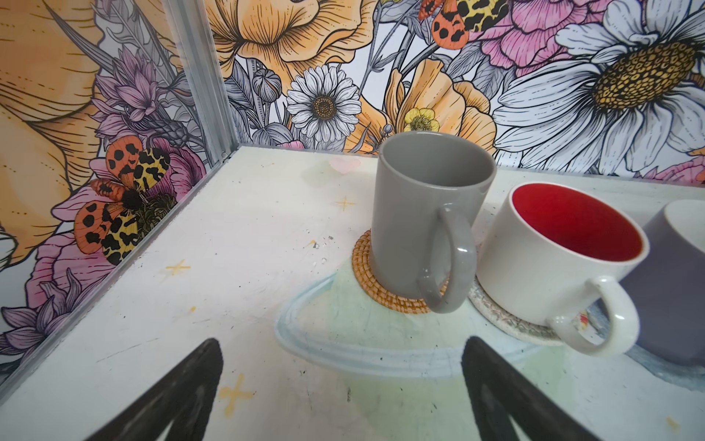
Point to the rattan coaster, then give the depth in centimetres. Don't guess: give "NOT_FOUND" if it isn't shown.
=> x=384, y=294, 22.5 centimetres
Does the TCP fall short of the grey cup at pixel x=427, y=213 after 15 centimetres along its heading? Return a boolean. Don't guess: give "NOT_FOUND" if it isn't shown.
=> false
